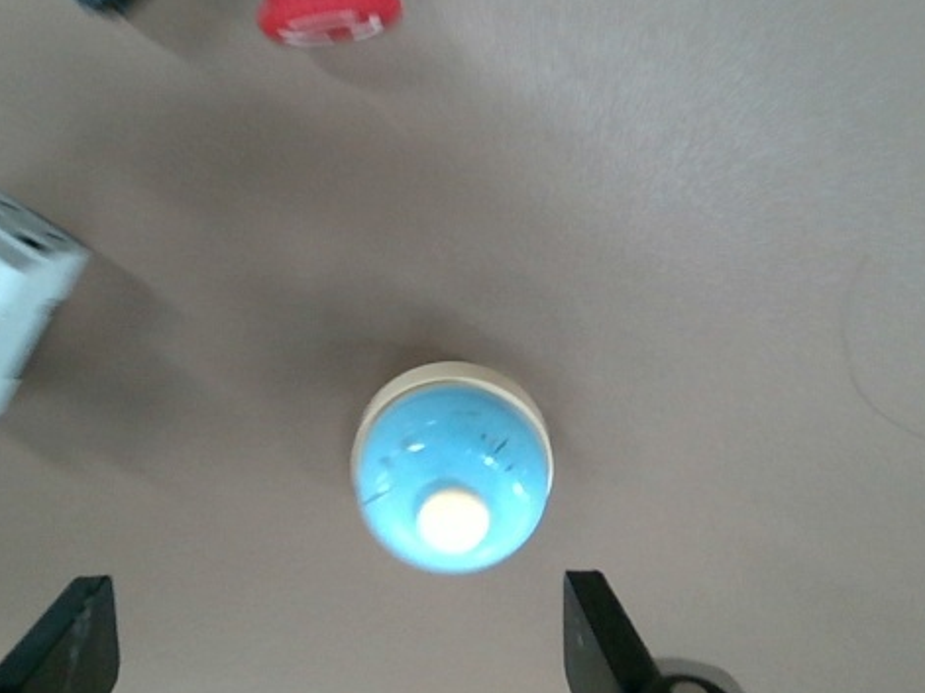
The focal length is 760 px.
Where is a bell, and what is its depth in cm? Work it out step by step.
Location: (452, 466)
Opposite edges: (451, 362), (451, 574)
Size in pixels = 574 - 362 = 212 px
Physical size ≈ 6.4 cm
Distance from the camera = focal length · physical size / size in pixels = 760 · 6.4 / 212 = 22.9 cm
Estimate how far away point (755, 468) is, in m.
0.247
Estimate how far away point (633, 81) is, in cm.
21.8
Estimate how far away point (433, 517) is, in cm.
21.6
